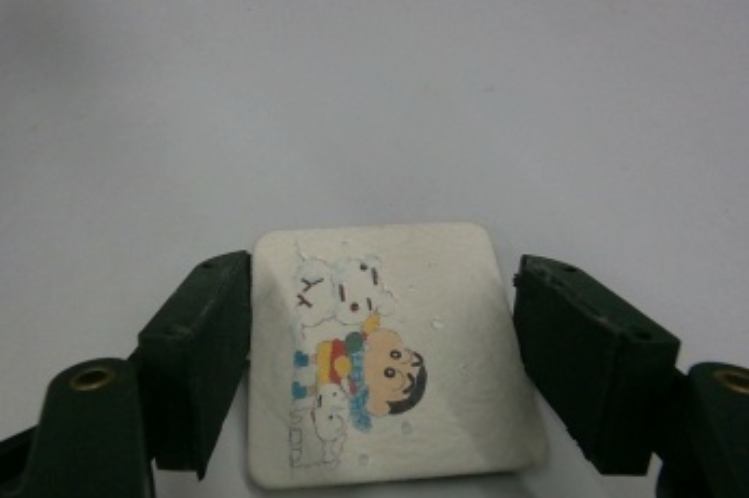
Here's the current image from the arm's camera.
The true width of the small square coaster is 0.056 meters.
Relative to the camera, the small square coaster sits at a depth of 0.094 meters.
